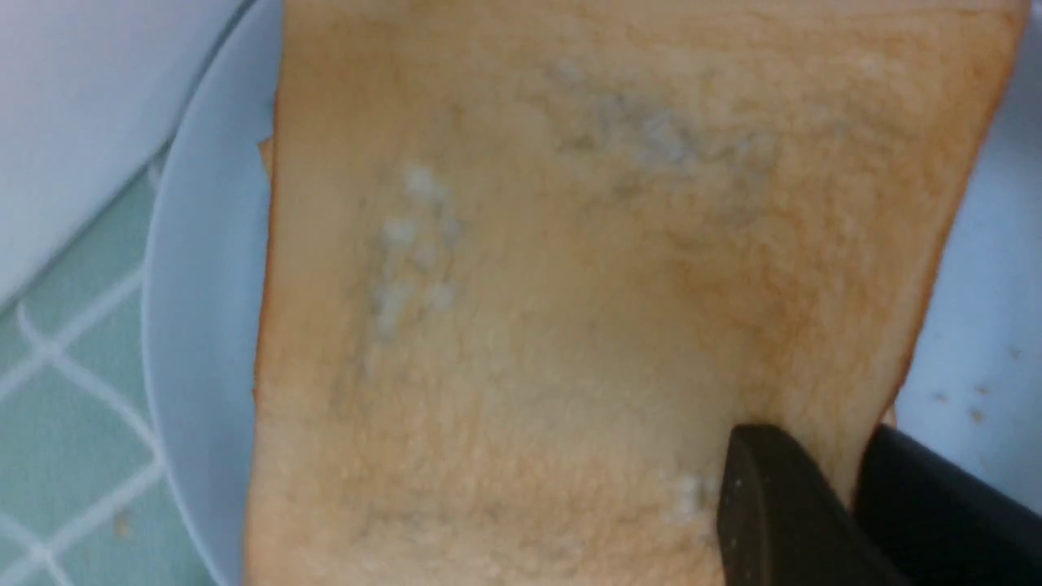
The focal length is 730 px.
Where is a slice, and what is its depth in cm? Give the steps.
Pixel: (570, 285)
Edges: (264, 293), (930, 293)
Apparent size = 930 - 264 = 666 px
Actual size ≈ 9.6 cm
Depth = focal length · actual size / apparent size = 730 · 9.6 / 666 = 10.5 cm
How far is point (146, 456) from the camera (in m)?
0.175
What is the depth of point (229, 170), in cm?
15.0
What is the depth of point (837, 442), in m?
0.102
